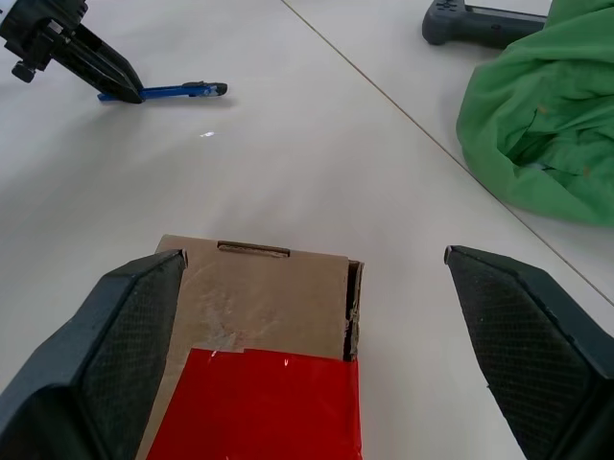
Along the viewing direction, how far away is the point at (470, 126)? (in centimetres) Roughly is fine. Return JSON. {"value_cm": 30}
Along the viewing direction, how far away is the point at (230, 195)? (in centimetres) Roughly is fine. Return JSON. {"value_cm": 29}
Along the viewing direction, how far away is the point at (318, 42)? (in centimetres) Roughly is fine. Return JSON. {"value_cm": 44}
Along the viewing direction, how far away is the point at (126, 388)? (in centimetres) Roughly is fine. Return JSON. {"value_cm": 6}
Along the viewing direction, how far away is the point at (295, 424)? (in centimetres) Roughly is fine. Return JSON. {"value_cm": 13}
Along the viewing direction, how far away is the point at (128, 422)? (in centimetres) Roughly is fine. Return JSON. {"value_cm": 7}
